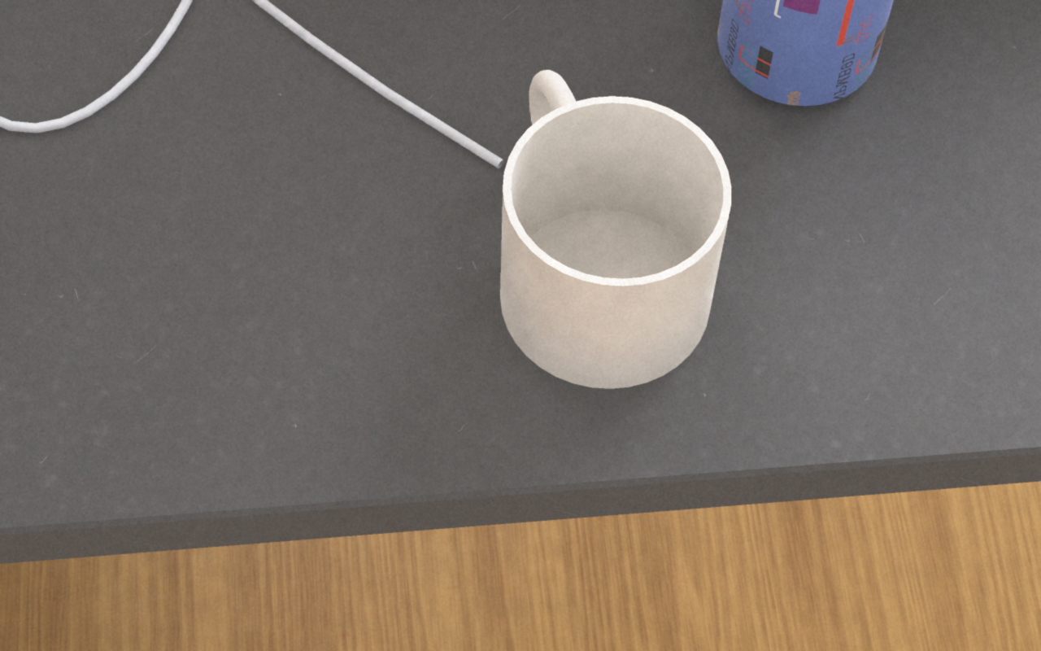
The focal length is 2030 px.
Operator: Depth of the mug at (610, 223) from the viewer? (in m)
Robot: 0.846
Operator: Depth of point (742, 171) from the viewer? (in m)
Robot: 0.866
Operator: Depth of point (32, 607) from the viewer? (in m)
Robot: 1.695
